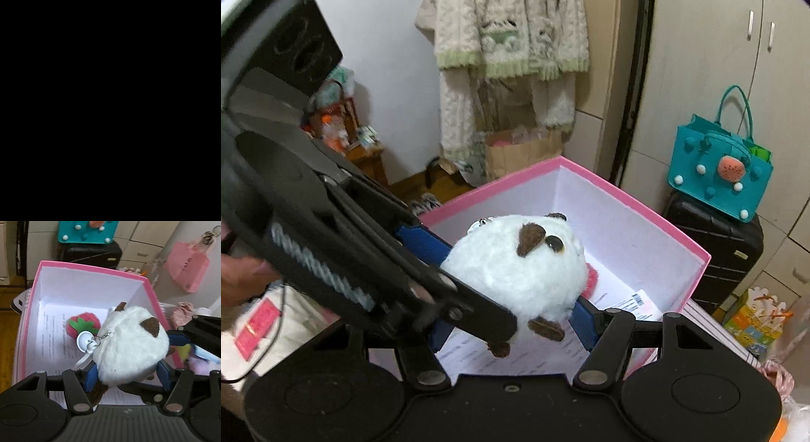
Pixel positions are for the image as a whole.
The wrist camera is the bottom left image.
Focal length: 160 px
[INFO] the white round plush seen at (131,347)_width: 0.060 m
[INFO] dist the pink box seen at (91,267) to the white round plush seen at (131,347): 0.184 m
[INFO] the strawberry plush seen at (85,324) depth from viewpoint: 0.266 m
